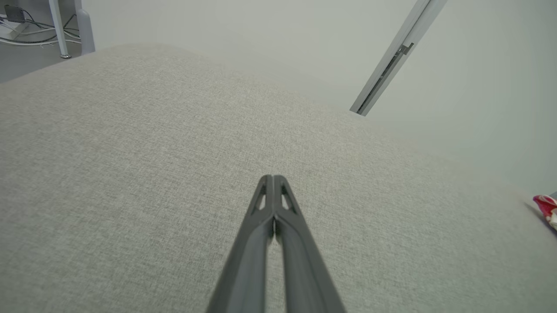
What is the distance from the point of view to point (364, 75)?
2.270ft

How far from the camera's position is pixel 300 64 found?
2.293 feet

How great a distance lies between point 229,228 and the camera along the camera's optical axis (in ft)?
0.514

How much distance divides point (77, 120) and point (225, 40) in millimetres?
597

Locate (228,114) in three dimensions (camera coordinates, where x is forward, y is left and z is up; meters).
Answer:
(0.261, 0.059, 0.043)

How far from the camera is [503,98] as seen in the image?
2.174 feet

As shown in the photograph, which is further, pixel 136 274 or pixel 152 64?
pixel 152 64

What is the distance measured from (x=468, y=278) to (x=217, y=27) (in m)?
0.784

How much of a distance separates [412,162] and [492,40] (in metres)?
0.577

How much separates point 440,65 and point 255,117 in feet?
2.209

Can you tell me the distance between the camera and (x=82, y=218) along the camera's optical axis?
132mm

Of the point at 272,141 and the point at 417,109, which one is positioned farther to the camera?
the point at 417,109

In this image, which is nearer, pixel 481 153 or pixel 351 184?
pixel 351 184

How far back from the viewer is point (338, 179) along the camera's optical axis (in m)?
0.233

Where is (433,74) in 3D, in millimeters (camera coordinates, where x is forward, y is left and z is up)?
(654, -488, 237)

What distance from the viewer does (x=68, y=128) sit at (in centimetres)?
17.9

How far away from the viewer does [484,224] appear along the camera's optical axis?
264mm

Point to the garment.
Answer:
[546, 208]
